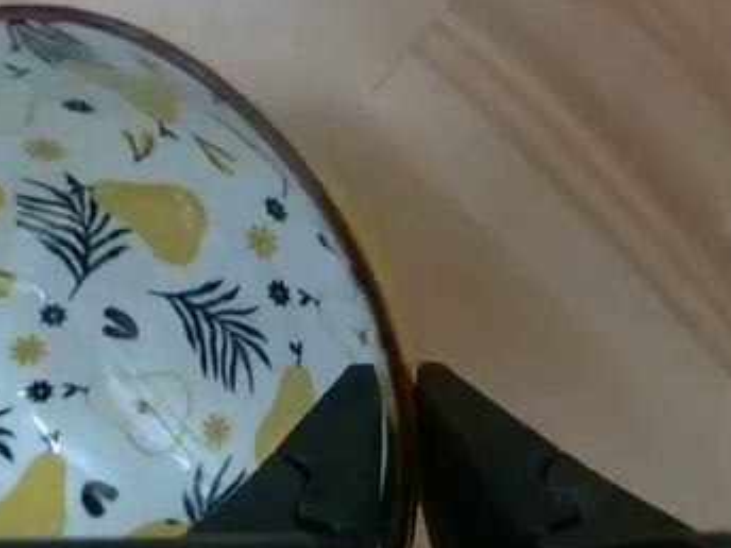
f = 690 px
From the lens, the spot at (445, 113) is about 14.6 centimeters away.
distance from the spot at (723, 427) to the spot at (655, 249) is roughly 3.8 centimeters
The scene depth at the spot at (453, 474) is 7.8 centimeters.
The spot at (655, 249) lies at roughly 14.0 centimeters from the camera.
Seen from the camera, the spot at (3, 245) lies at a depth of 13.5 centimeters.
From the lens, the spot at (723, 427) is about 14.0 centimeters away.
The distance separating the spot at (453, 474) and the spot at (3, 245) is roughly 10.4 centimeters.
Measured in 3D, the distance from the spot at (445, 113) to the spot at (608, 258) is 4.5 centimeters.
